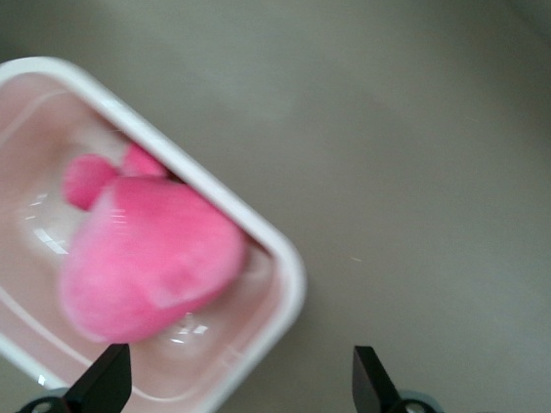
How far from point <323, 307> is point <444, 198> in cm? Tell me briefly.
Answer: Looks like 20.0cm.
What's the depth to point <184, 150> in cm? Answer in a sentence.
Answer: I'd say 45.9cm.
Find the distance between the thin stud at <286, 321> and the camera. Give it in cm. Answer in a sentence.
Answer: There isn't a thin stud in this view.
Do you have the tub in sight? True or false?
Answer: true
